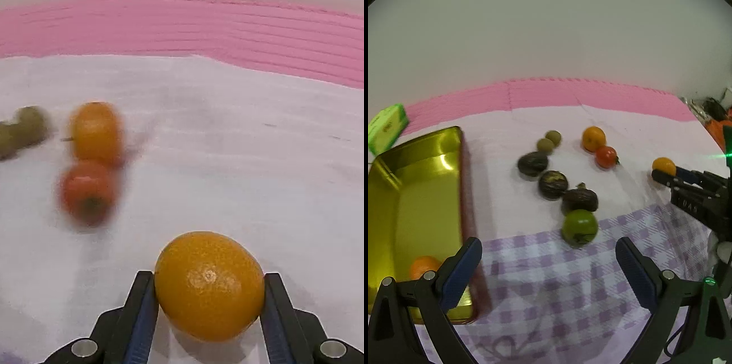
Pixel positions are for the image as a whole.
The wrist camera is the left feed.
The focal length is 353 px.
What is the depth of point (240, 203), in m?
0.182
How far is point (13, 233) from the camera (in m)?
0.172
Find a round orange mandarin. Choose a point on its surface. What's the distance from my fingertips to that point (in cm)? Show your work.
Where the fingertips would meet: pixel (208, 286), depth ≈ 12.9 cm
Round orange mandarin: pixel (209, 294), depth ≈ 10.1 cm
Forward = object depth - fingertip depth = 10.1 - 12.9 = -2.8 cm
Right of the fingertips ≈ 0.0 cm
Down from the fingertips ≈ -0.6 cm
Total distance = sqrt(forward^2 + right^2 + down^2) = sqrt((-2.8)^2 + 0.0^2 + (-0.6)^2) = 2.9 cm
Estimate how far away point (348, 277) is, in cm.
15.5
